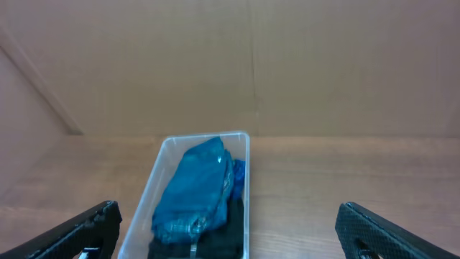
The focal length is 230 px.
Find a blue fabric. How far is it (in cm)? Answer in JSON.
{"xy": [190, 211], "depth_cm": 53.0}
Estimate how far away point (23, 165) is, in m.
0.959
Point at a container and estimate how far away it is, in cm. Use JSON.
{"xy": [176, 144], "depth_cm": 77.3}
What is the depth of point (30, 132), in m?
0.968
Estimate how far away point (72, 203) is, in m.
0.804
